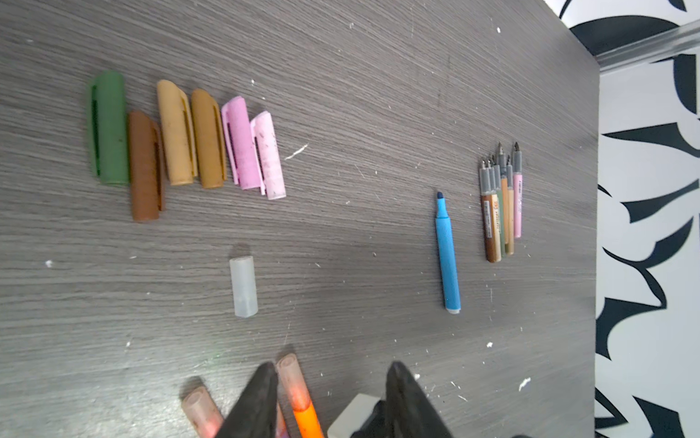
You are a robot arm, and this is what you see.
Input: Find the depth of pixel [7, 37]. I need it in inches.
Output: From the lens, pixel [7, 37] is about 5.5 in away.
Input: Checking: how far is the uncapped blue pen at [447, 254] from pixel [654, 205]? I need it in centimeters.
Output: Between the uncapped blue pen at [447, 254] and pixel [654, 205], the distance is 57.2 cm.
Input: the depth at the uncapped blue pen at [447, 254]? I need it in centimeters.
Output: The range from the camera to the uncapped blue pen at [447, 254] is 33.8 cm.
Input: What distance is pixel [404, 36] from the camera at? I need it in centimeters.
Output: The estimated depth of pixel [404, 36] from the camera is 31.4 cm.
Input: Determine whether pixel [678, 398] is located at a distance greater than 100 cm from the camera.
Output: No
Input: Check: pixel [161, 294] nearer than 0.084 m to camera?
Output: No
